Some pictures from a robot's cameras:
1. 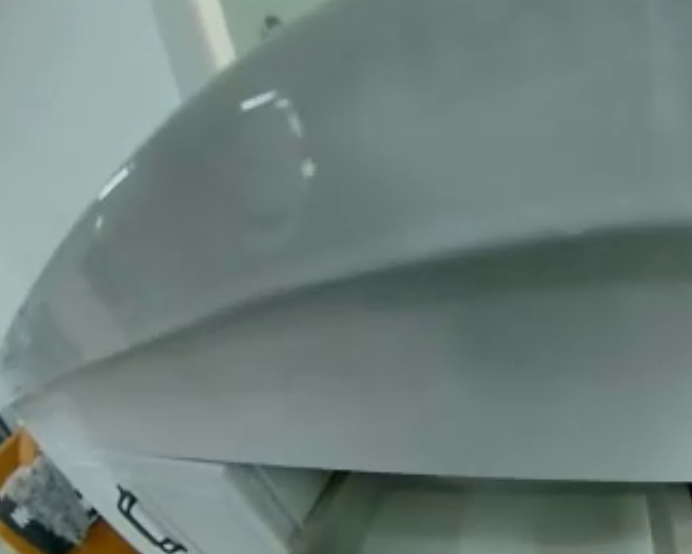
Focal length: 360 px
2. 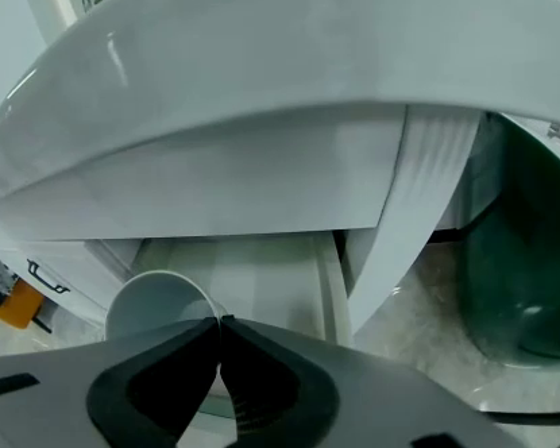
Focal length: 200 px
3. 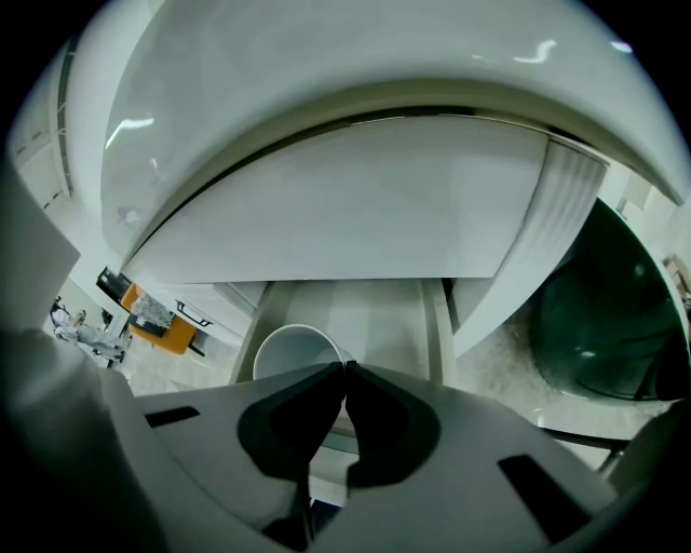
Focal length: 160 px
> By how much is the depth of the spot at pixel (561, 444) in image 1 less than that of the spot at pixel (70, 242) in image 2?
6.9 centimetres
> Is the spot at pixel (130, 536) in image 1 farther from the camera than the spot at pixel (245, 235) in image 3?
Yes
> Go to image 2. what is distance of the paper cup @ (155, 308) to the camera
~11.5 centimetres
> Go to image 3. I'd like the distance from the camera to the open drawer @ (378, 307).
~24.5 centimetres
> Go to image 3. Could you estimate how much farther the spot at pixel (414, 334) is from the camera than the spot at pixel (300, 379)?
~13.1 centimetres
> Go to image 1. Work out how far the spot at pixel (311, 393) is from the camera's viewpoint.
~14.6 centimetres
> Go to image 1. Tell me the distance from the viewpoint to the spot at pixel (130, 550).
~85.4 centimetres
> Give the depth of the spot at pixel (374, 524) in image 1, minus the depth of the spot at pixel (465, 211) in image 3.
19.5 centimetres
